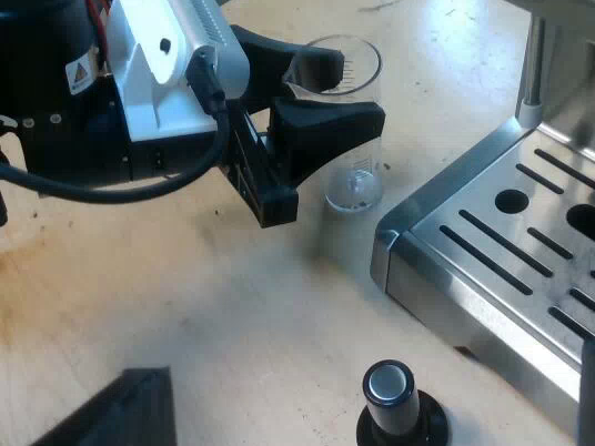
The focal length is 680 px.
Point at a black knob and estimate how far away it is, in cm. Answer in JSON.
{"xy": [394, 411], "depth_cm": 31.8}
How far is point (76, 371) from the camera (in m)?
0.434
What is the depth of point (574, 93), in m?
0.376
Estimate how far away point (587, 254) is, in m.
0.359
